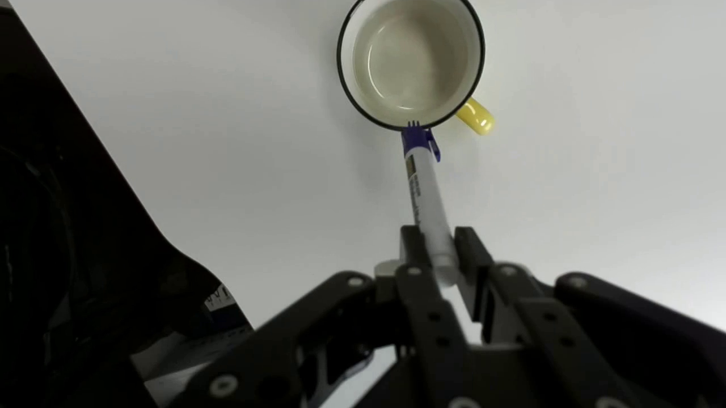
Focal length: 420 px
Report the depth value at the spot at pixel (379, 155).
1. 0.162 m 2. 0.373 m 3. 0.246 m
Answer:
2.
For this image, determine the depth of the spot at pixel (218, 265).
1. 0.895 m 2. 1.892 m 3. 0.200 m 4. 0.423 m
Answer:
4.
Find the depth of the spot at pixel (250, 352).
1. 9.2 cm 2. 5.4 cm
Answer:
1.
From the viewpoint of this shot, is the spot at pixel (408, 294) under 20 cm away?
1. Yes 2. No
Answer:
1.
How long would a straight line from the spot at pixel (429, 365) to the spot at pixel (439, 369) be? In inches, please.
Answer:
0.1 in
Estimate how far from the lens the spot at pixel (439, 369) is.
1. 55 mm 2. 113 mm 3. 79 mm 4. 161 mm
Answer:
3.
